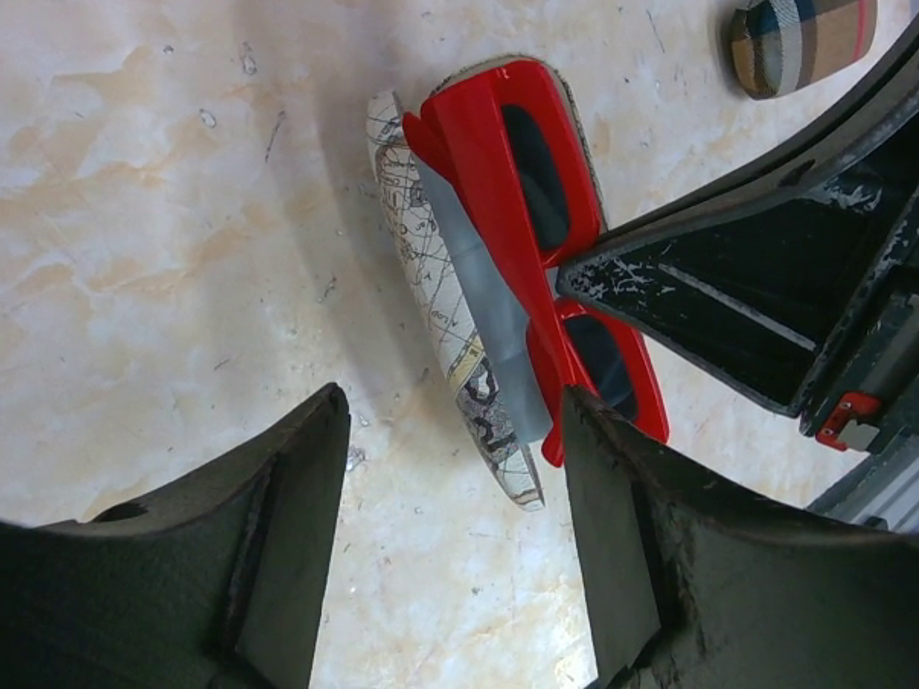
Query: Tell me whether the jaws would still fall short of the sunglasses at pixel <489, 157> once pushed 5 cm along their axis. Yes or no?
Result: yes
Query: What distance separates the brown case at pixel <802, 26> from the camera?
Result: 33.6 cm
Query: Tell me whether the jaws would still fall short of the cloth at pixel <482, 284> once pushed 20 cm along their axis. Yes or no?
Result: no
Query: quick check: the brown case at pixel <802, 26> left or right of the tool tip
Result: right
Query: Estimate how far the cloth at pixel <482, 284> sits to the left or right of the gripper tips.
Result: 1.1 cm to the right
